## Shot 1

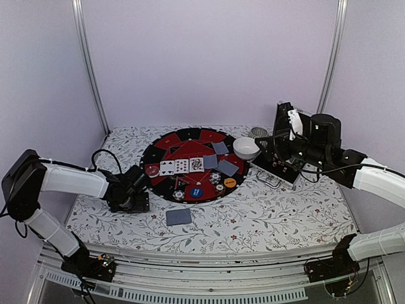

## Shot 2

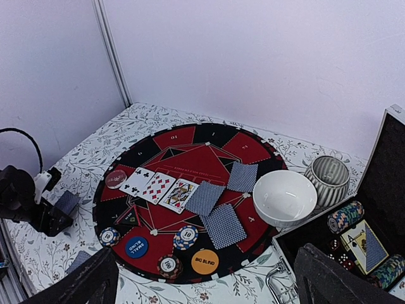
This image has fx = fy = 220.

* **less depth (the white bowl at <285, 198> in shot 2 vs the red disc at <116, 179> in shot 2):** the white bowl
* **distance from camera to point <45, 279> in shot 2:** 12.9 inches
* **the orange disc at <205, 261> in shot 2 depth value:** 13.6 inches
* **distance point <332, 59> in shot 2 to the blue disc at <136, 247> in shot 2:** 22.3 inches
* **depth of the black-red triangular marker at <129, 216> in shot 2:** 17.3 inches
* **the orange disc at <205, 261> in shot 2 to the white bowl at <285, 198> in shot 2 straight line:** 7.6 inches
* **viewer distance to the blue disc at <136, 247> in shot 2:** 15.0 inches
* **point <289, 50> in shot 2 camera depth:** 17.0 inches
